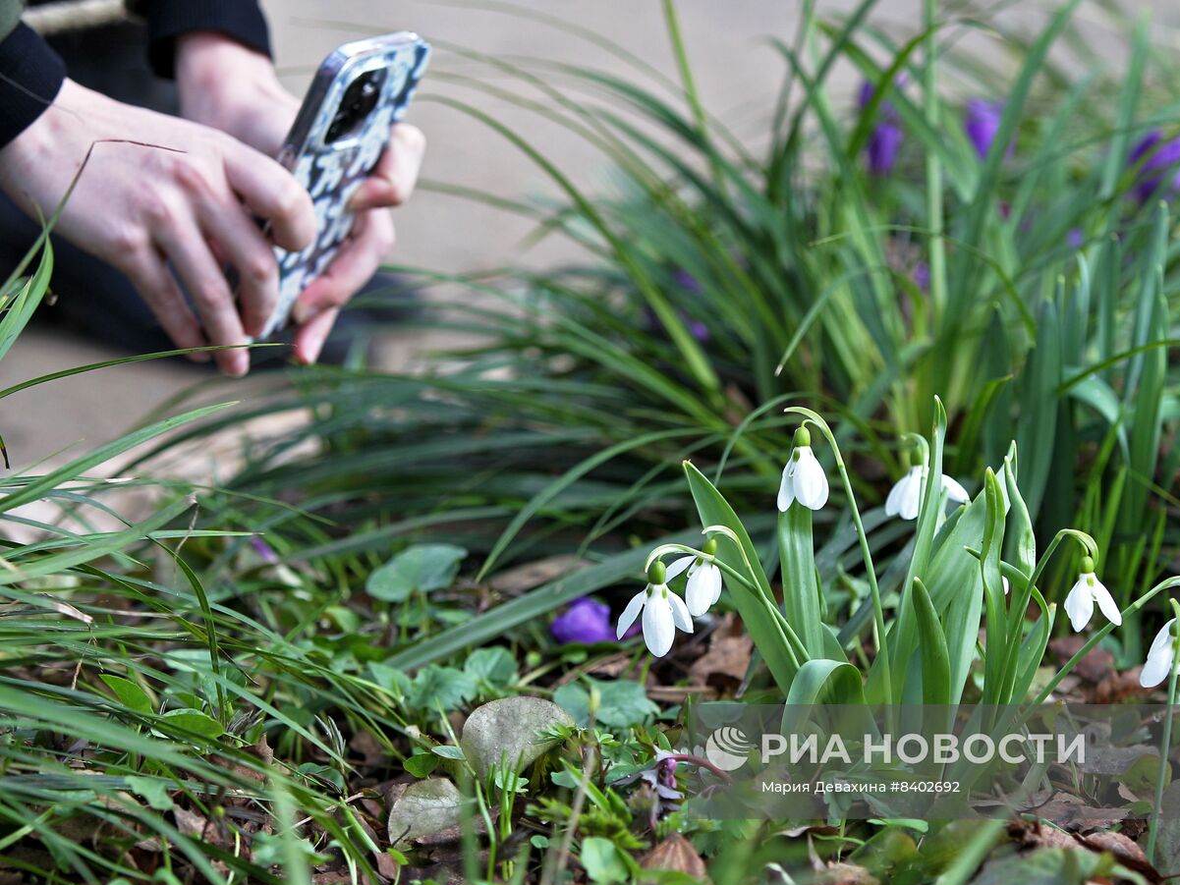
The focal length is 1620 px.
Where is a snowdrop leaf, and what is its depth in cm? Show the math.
Pixel: (800, 578)
Endpoints: (791, 506), (811, 654)
Apparent size = √((811 - 791)² + (654 - 506)²) = 149 px
Real size ≈ 5.3 cm
Depth = focal length × real size / apparent size = 1620 × 5.3 / 149 = 57.6 cm
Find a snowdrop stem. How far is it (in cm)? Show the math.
Pixel: (859, 523)
Endpoints: (809, 410), (891, 695)
Apparent size = √((891 - 809)² + (695 - 410)²) = 297 px
Real size ≈ 10.1 cm
Depth = focal length × real size / apparent size = 1620 × 10.1 / 297 = 55.1 cm
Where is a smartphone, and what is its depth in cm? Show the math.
Pixel: (344, 144)
Endpoints: (264, 337), (394, 31)
Apparent size = √((394 - 264)² + (337 - 31)²) = 332 px
Real size ≈ 14.6 cm
Depth = focal length × real size / apparent size = 1620 × 14.6 / 332 = 71.2 cm
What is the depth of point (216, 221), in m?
0.681
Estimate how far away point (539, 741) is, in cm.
57.8
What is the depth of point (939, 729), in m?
0.568
